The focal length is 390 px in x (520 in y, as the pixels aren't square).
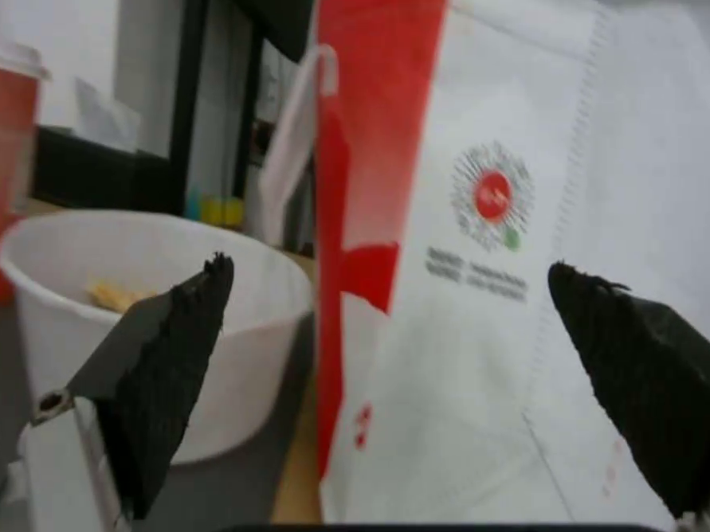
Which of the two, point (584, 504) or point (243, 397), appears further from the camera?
point (243, 397)

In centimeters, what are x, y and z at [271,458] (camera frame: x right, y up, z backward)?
(-7.7, -13.3, -35.4)

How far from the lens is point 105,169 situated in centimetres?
68.3

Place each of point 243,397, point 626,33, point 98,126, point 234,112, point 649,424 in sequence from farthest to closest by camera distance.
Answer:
point 234,112
point 98,126
point 243,397
point 626,33
point 649,424

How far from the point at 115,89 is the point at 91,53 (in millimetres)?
66

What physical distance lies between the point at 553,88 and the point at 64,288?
39.3 centimetres

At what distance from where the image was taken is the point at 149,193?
0.748 meters

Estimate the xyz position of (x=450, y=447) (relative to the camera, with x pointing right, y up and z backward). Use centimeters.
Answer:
(5.2, -7.5, -21.0)

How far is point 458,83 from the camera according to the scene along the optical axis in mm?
183

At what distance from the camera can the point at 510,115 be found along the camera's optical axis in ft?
0.597

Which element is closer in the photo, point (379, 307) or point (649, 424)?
point (649, 424)

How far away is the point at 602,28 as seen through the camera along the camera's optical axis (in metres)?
0.172

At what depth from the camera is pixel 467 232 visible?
0.634 feet

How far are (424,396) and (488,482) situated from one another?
0.175 feet

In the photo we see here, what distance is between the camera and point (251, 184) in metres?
1.736

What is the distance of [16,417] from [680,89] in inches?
18.02

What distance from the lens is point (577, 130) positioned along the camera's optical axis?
0.592ft

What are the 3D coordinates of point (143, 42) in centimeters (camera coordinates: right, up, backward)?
(-47.9, 37.9, -87.8)

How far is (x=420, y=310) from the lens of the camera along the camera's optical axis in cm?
20.0

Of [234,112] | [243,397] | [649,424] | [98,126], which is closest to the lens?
[649,424]

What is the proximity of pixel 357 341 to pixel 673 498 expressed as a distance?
15.0 centimetres

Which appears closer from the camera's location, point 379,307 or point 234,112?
point 379,307

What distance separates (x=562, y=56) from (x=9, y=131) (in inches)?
18.00
